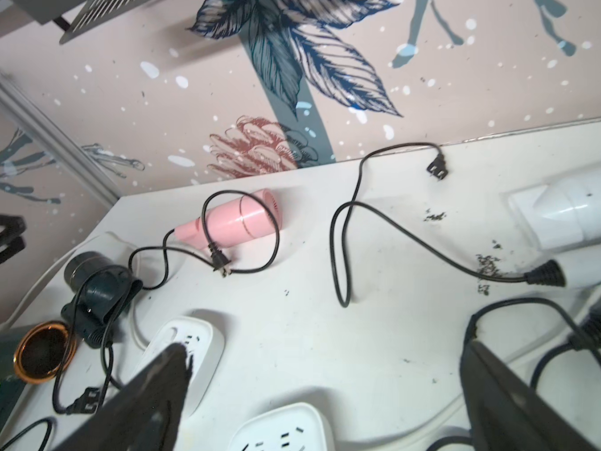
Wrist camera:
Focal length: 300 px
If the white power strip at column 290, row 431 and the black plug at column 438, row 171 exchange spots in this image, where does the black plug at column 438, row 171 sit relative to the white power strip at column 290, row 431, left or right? Left
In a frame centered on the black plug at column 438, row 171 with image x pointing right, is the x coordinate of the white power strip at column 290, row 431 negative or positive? Negative
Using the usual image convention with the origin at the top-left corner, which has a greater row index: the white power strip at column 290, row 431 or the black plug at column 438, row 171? The white power strip
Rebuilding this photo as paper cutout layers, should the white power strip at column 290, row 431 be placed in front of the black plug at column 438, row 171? Yes
